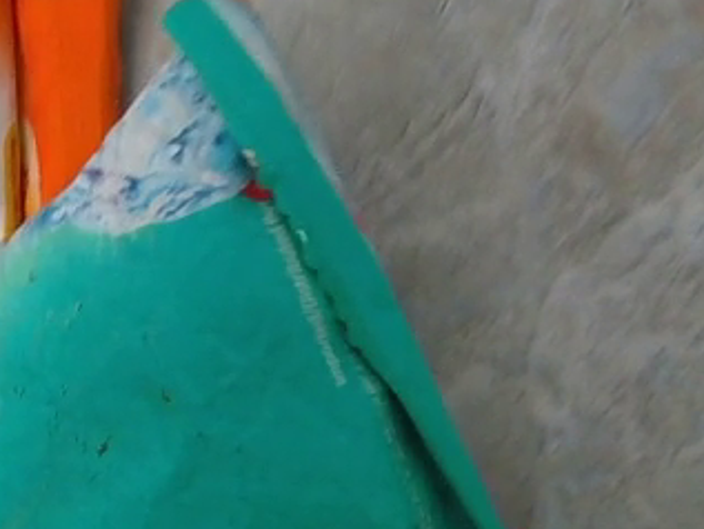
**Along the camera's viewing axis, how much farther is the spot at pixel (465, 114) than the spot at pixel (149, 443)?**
3.0 cm

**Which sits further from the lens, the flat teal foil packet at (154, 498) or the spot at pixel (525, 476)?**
the spot at pixel (525, 476)

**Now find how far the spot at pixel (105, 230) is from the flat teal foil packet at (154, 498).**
3.0 cm

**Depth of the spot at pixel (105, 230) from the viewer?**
9.4 cm

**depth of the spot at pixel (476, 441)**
11.4 cm

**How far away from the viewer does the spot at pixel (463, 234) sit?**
11.6 cm

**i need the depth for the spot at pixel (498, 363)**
11.4 cm

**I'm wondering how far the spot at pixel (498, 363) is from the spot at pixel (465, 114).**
3.3 cm

